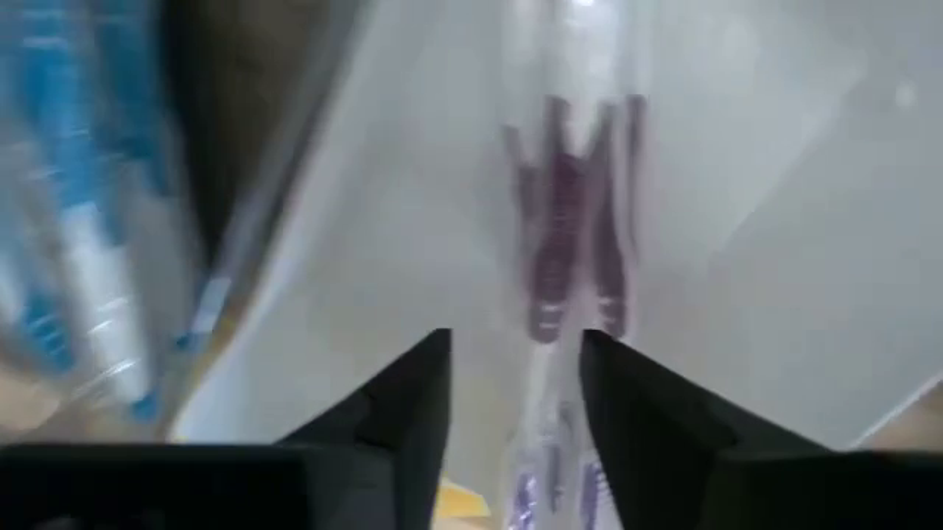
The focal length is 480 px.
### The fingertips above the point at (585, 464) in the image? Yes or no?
Yes.

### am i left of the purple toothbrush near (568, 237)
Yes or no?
Yes.

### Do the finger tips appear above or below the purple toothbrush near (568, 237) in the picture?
Below.

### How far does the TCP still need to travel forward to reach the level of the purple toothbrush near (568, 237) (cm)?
1.5

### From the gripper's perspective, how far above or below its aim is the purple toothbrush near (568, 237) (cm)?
up: 2.2

